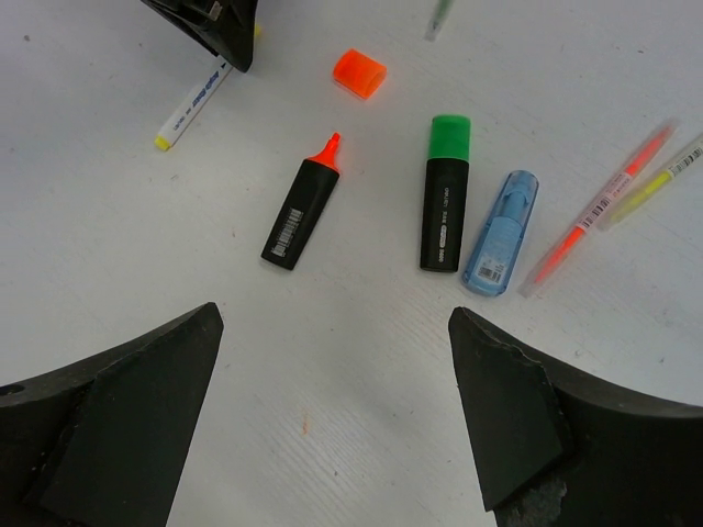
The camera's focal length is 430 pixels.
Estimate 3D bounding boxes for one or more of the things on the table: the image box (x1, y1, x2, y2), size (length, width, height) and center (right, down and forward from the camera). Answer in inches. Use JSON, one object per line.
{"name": "black green highlighter", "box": [420, 115, 471, 272], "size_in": [4.1, 1.1, 0.6], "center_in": [2.4, -1.8, 11.1]}
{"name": "black orange highlighter", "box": [261, 133, 342, 270], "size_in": [3.8, 1.0, 0.6], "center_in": [-1.1, -1.7, 11.5]}

